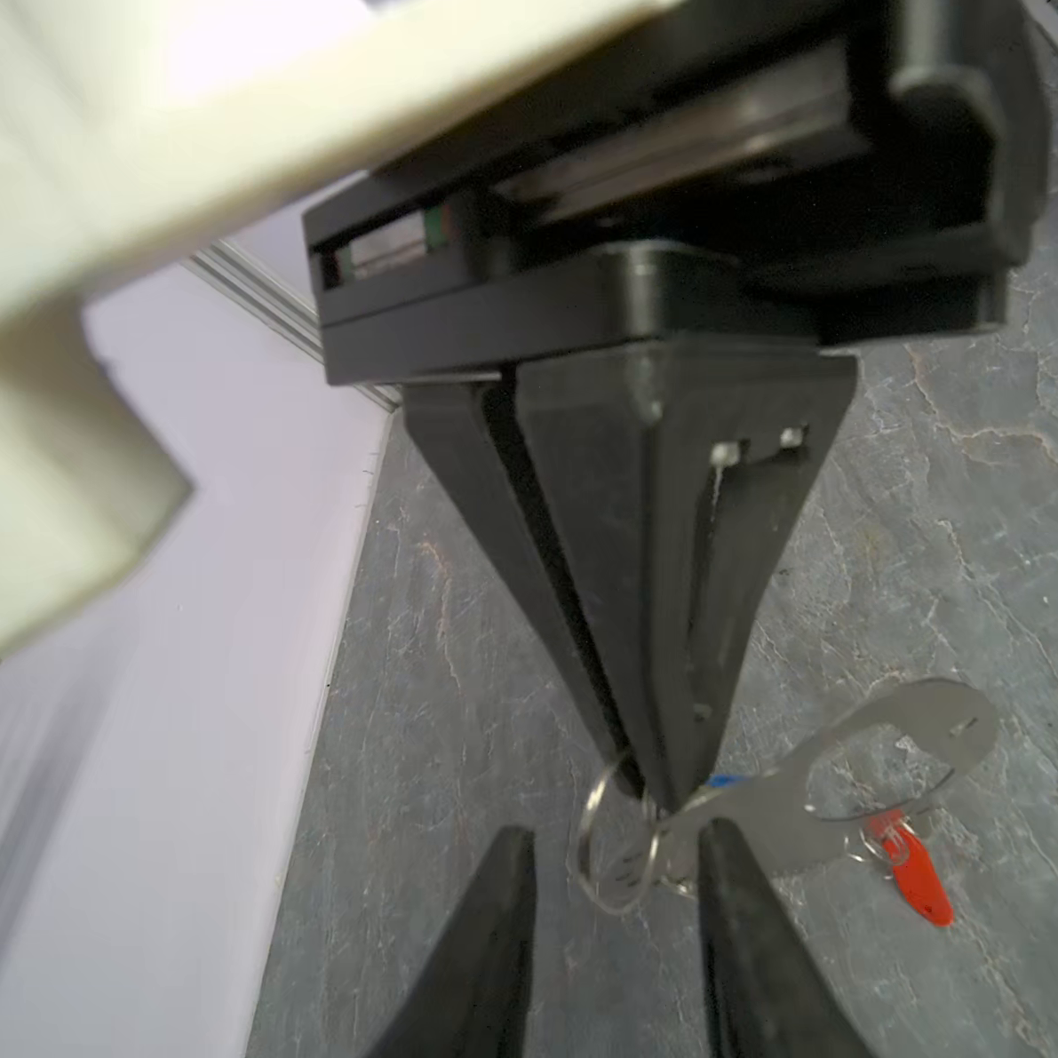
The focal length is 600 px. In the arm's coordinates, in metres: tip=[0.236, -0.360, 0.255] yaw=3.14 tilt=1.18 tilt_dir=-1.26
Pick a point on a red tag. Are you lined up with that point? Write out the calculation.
Red tag: at (920, 879)
Spot straight below the gripper: (937, 922)
Gap right in the picture ≈ -0.002 m
Gap up in the picture ≈ 0.015 m
Picture right, in the arm's axes = (cos(yaw), sin(yaw)) = (cos(3.14), sin(3.14)) = (-1.000, 0.002)
Picture up, in the arm's axes = (-sin(yaw), cos(yaw)) = (-0.002, -1.000)
Move = gap right × picture right + gap up × picture up = -0.002 × (-1.000, 0.002) + 0.015 × (-0.002, -1.000) = (0.002, -0.015) m
Target = tip + move = (0.236, -0.360) + (0.002, -0.015) = (0.238, -0.375) m
Distance to move = √(0.002² + (-0.015)²) = 0.015 m
Lined up (within 0.02 m)? 0.015 < 0.02, so yes
